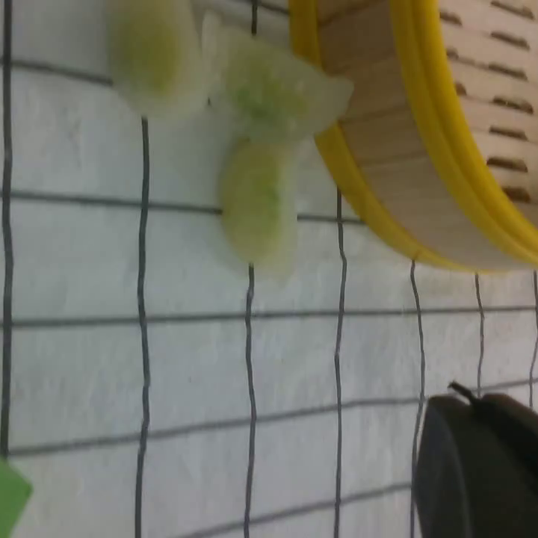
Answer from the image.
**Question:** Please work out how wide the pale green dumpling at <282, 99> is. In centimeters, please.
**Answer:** 3.3

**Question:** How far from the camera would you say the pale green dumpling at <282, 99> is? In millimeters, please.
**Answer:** 252

